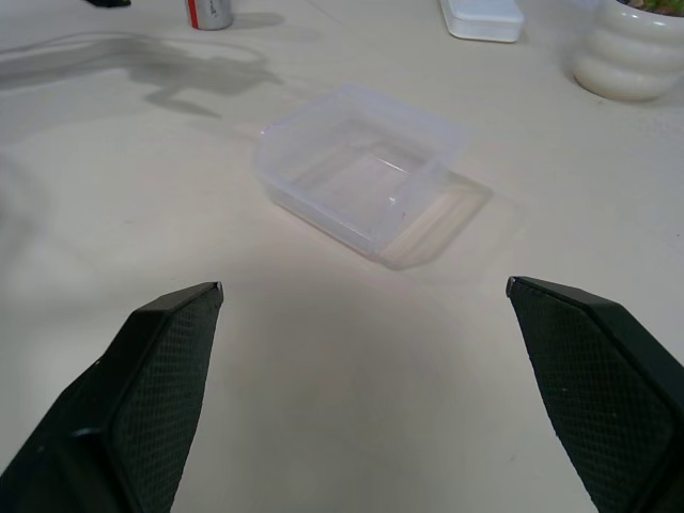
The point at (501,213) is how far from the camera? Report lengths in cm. About 30.4 cm.
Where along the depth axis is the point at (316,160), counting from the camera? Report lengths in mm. The point at (316,160) sits about 330 mm away.
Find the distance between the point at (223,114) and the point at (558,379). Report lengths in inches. Estimated: 14.0 in.
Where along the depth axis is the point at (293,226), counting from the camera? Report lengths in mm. Its depth is about 283 mm.
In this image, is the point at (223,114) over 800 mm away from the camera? No
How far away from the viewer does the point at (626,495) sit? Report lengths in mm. The camera is 62 mm from the point at (626,495).
